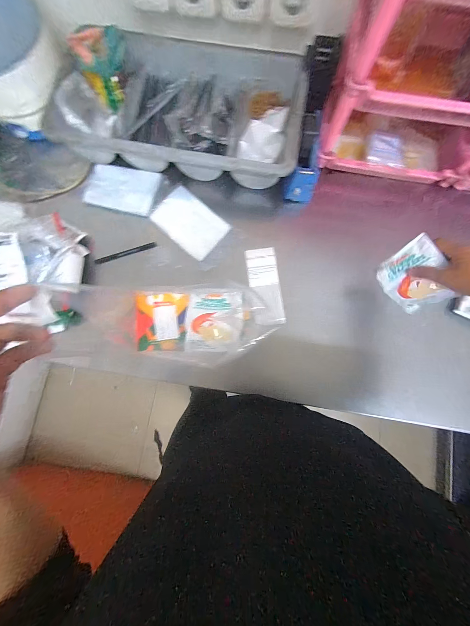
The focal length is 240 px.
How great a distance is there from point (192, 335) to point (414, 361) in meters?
0.527

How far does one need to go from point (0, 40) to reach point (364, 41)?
2.060 ft

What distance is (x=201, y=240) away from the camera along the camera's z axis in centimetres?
52.5

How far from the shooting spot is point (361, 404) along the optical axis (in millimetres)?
628

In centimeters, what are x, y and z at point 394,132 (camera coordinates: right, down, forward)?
(35.9, -40.6, 54.0)

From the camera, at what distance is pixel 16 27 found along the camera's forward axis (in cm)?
43.8

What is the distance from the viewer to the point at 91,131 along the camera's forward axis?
496 millimetres

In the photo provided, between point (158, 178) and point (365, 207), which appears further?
point (365, 207)

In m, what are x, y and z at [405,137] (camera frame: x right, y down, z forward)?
(0.380, -0.392, 0.536)

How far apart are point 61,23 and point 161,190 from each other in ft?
1.092

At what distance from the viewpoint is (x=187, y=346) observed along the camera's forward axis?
15.67 inches

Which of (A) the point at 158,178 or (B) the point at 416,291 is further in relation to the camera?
(A) the point at 158,178

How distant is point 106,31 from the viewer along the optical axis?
18.74 inches

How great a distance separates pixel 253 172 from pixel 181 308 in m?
0.299

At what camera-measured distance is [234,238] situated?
525 mm

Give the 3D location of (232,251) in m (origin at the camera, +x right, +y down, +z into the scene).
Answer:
(-0.005, -0.134, 0.521)

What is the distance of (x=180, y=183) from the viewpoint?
53.3 centimetres

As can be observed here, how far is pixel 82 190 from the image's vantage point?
20.93 inches

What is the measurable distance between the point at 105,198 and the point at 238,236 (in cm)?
30.3

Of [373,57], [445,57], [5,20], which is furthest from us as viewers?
[5,20]

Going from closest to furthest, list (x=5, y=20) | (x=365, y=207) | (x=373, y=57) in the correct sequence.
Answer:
(x=373, y=57)
(x=5, y=20)
(x=365, y=207)

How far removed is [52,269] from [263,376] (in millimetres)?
533

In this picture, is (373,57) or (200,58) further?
(200,58)
